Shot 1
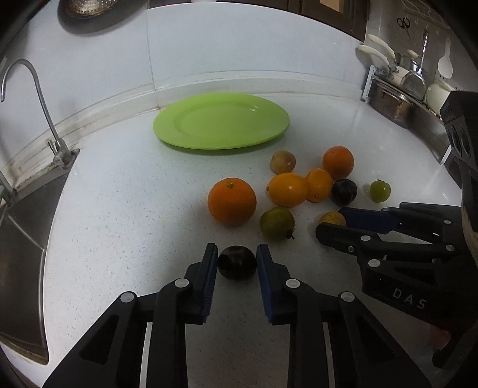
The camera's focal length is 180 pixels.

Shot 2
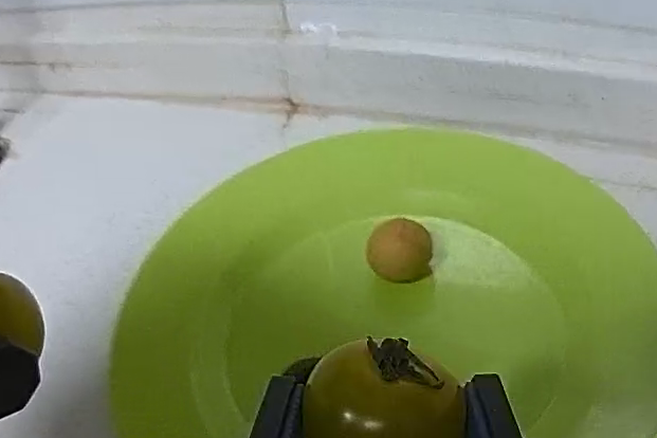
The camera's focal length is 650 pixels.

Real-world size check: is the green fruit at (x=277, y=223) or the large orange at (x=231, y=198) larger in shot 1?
the large orange
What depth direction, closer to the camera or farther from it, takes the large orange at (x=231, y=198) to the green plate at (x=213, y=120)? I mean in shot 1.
farther
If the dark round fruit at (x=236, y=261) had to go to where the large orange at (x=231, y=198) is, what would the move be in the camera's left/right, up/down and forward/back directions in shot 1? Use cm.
left: 0.4 centimetres, then up: 4.2 centimetres, then forward: 2.3 centimetres
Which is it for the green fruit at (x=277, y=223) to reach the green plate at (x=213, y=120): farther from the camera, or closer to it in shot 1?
farther
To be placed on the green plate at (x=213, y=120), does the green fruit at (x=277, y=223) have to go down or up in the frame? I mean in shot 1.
up
